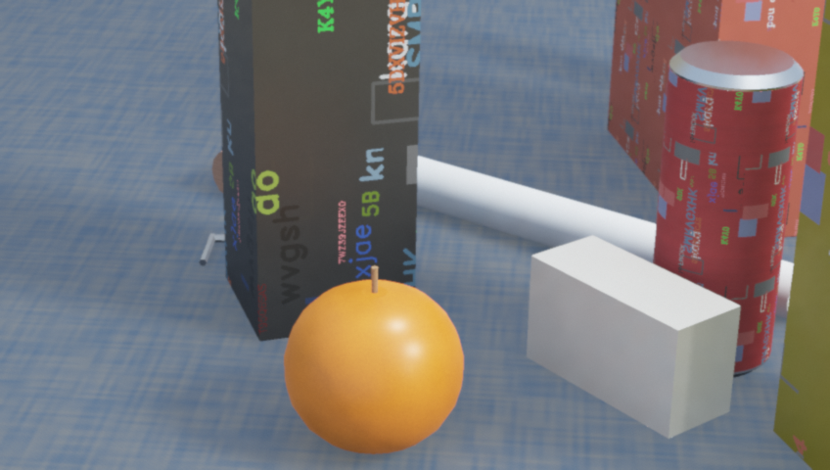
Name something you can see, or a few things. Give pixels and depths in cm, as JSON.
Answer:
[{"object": "block", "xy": [632, 334], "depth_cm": 67.0}]

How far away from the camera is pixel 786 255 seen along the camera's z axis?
82.9cm

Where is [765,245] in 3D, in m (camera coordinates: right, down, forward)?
(0.142, 0.004, 0.689)

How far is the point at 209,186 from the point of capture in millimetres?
896

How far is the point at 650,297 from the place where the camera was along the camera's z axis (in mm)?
675

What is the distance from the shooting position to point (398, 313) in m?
0.629

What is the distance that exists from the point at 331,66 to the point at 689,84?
14.5 cm

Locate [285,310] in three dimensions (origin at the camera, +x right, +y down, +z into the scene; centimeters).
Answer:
(-5.6, 3.3, 73.4)

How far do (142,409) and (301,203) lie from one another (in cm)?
11.0

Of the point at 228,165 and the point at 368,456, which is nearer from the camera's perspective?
the point at 368,456

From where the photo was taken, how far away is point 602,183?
0.909 m

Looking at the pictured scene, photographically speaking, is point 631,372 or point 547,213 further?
point 547,213

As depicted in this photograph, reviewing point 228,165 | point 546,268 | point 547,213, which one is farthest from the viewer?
point 547,213

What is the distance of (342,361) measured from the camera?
620 mm

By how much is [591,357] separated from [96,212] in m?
0.294

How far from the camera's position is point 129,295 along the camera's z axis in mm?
776

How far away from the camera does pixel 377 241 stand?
0.735 metres

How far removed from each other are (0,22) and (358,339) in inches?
24.46
